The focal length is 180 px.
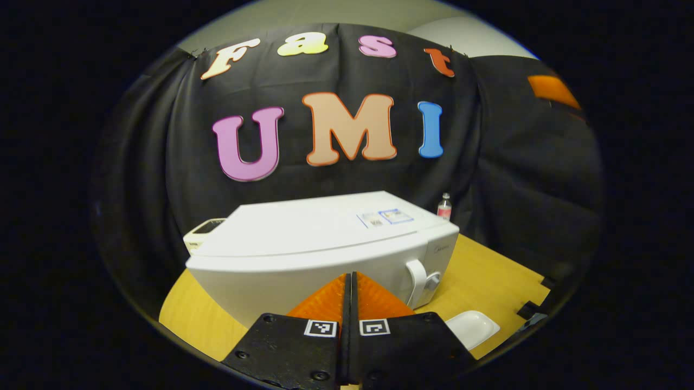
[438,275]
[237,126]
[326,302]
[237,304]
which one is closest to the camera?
[326,302]

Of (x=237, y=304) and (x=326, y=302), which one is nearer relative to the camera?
(x=326, y=302)

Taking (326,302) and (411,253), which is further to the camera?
(411,253)

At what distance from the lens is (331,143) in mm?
584

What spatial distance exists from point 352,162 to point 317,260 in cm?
49.9

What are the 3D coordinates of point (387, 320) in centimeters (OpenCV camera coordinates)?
(2.1, 7.0, 6.5)

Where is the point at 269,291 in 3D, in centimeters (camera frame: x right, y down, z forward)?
(-9.0, 12.4, 16.2)

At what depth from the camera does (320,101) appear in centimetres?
52.8

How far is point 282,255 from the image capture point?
0.599 feet

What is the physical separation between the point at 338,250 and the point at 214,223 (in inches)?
19.90

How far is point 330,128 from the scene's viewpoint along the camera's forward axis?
56.5 cm

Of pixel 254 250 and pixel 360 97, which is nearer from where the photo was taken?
pixel 254 250

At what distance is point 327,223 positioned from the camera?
0.891ft

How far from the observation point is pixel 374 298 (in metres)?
0.096

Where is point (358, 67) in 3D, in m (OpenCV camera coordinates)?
(0.048, -0.599, 0.503)

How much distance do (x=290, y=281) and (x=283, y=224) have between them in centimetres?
12.4

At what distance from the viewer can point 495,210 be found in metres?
0.713

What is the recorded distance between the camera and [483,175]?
2.416ft

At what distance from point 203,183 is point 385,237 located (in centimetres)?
70.3

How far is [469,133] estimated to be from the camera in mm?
701

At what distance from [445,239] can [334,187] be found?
466mm

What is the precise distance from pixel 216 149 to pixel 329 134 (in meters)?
0.451

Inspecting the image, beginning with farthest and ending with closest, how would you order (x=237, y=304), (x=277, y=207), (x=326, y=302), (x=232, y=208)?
(x=232, y=208)
(x=277, y=207)
(x=237, y=304)
(x=326, y=302)
